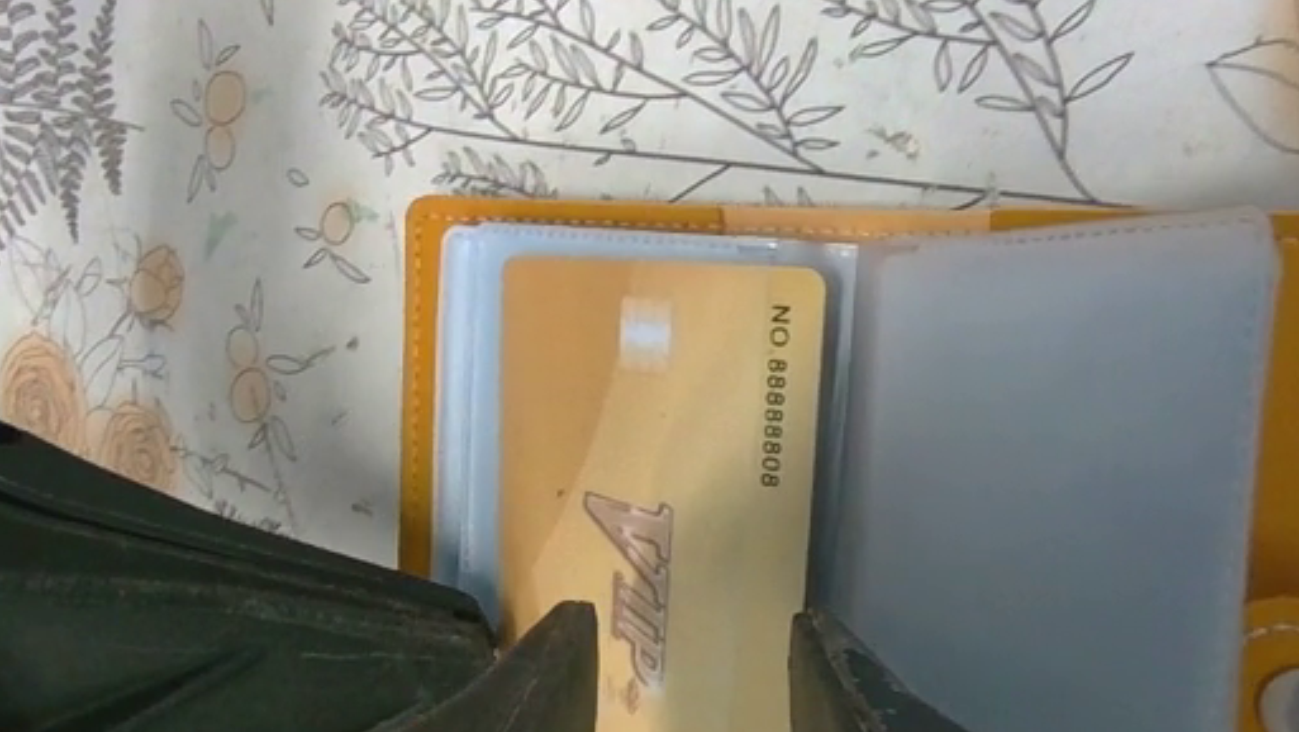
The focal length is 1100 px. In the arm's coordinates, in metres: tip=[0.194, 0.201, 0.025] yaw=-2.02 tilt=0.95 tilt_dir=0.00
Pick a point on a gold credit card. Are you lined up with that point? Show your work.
Gold credit card: at (659, 350)
Spot straight below the gripper: (711, 625)
Error right in the image ≈ -0.005 m
Error up in the image ≈ 0.039 m
Image right, in the arm's axes = (cos(yaw), sin(yaw)) = (cos(-2.02), sin(-2.02)) = (-0.434, -0.901)
Image up, in the arm's axes = (-sin(yaw), cos(yaw)) = (0.901, -0.434)
Move = error right * image right + error up * image up = -0.005 * (-0.434, -0.901) + 0.039 * (0.901, -0.434) = (0.037, -0.012) m
New position = tip + move = (0.194, 0.201) + (0.037, -0.012) = (0.231, 0.189) m
Length of the move = sqrt(0.037^2 + (-0.012)^2) = 0.039 m
Lined up (within 0.02 m)? 0.039 >= 0.02, so no
